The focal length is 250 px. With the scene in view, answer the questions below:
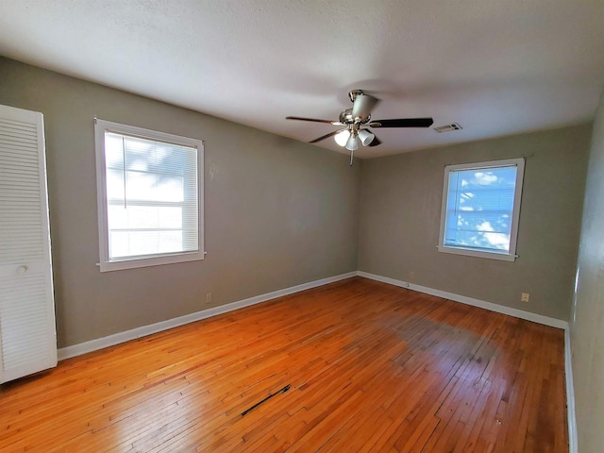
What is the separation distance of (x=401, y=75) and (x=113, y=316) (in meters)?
3.51

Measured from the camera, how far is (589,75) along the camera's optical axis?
6.14 feet

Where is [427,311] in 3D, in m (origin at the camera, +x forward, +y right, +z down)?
(3.55, 1.81, 1.23)

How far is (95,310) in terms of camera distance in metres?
2.41

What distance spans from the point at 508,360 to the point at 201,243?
11.6 ft

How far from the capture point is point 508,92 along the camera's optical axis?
2189 millimetres

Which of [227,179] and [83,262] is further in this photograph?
[227,179]

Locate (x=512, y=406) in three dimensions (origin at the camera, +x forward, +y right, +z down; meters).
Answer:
(1.86, 1.59, 1.36)

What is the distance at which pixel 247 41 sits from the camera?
5.47ft

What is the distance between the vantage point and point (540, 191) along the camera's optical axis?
3268 mm

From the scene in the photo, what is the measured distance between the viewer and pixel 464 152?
3875mm

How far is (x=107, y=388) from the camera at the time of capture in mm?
1911

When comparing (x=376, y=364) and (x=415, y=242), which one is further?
(x=415, y=242)

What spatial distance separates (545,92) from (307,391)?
10.8 feet

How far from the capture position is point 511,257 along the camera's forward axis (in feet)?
11.5

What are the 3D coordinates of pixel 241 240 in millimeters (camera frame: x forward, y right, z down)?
(3482, -861, 194)

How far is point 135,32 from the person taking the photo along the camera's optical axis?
63.1 inches

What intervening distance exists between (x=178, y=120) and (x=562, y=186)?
4.76m

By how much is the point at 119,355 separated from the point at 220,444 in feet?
4.99

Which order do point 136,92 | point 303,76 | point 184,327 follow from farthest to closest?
point 184,327, point 136,92, point 303,76

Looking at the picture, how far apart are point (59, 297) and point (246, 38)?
8.85 feet

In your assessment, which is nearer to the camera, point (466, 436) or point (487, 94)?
point (466, 436)

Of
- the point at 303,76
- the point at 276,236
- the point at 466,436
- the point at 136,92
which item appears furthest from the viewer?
the point at 276,236
